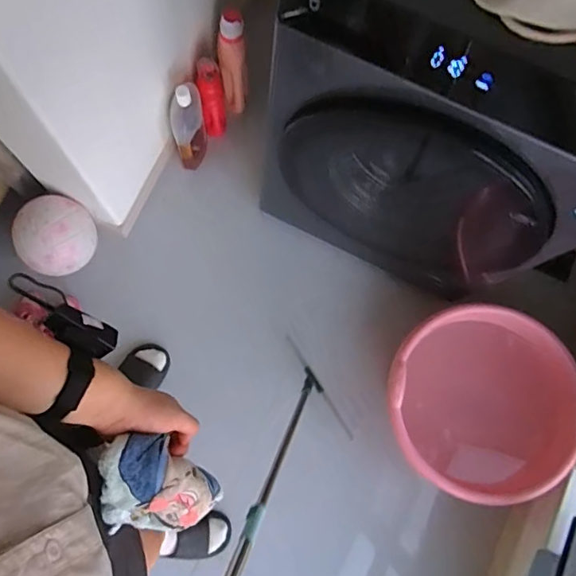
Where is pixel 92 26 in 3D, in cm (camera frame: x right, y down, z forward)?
(-34.4, -45.4, 85.7)

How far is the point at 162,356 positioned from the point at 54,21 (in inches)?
30.64

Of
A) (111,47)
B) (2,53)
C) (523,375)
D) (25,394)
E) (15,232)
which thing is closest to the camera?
(25,394)

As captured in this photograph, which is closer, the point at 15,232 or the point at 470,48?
the point at 470,48

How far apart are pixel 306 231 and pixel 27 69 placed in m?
0.797

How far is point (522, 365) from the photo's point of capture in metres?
1.382

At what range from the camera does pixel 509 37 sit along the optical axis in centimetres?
64.9

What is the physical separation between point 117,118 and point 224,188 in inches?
16.10

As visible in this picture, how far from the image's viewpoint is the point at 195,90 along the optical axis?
1.279 m

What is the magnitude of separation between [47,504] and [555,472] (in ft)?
3.838

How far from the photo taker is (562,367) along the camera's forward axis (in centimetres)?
134.9

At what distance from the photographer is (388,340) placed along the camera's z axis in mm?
1514

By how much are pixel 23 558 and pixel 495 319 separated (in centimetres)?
125.6

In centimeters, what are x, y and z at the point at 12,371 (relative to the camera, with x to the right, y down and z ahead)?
(-23.1, 7.0, 39.4)

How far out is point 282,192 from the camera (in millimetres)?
1399

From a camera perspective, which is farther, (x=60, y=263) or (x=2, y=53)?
(x=60, y=263)

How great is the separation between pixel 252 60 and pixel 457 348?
1.124 meters

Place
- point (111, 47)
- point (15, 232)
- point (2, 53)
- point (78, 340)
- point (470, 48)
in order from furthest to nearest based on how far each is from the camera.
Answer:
point (15, 232) → point (111, 47) → point (2, 53) → point (470, 48) → point (78, 340)

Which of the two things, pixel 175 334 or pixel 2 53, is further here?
pixel 175 334

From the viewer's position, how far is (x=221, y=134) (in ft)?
4.733

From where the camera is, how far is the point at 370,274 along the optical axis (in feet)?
4.775

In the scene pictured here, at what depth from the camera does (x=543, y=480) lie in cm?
116.8

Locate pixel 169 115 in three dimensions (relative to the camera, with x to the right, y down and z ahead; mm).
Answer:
(-305, -433, 1251)
